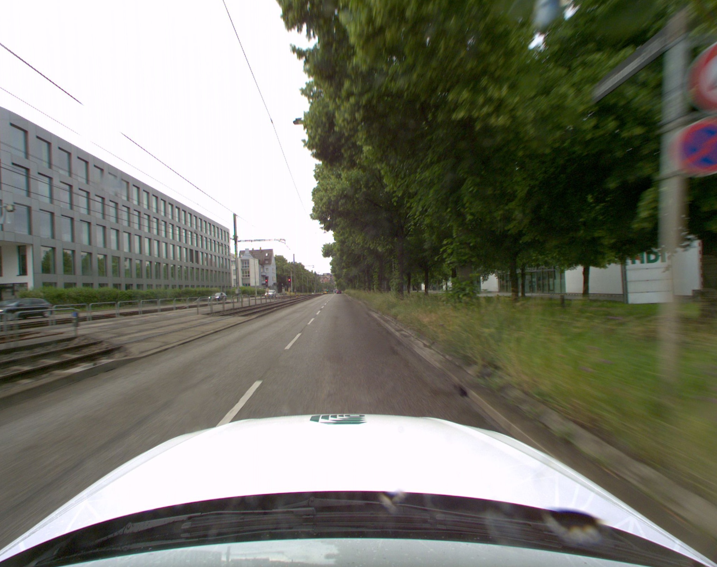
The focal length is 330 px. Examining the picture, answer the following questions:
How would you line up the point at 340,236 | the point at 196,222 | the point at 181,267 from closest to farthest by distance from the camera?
the point at 340,236 < the point at 181,267 < the point at 196,222

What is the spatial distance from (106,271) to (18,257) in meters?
10.1

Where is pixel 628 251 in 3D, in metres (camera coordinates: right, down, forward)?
(10.02, -1.16, 13.42)

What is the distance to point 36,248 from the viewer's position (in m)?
29.6

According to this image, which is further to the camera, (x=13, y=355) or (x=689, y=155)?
(x=13, y=355)

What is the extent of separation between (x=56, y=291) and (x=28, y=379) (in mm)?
29184

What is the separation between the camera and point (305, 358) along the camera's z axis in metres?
6.99

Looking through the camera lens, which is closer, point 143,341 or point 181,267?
point 143,341

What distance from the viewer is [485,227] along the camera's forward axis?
18.4m

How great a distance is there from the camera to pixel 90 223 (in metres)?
36.8

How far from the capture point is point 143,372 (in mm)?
5839

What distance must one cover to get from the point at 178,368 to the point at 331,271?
73.1 meters

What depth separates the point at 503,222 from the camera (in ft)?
53.0

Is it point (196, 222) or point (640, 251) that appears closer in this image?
point (640, 251)

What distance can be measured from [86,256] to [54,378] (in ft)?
137

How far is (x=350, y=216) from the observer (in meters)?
21.0

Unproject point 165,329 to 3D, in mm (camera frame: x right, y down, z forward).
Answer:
(-7303, 1701, 12059)

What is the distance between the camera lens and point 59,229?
3215cm

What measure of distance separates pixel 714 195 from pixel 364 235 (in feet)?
44.9

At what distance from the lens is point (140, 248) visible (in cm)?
4662

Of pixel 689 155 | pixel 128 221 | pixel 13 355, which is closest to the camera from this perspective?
pixel 689 155

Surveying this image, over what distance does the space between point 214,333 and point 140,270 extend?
44.4 meters

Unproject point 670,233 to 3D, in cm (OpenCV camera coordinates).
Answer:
(776, -124, 908)
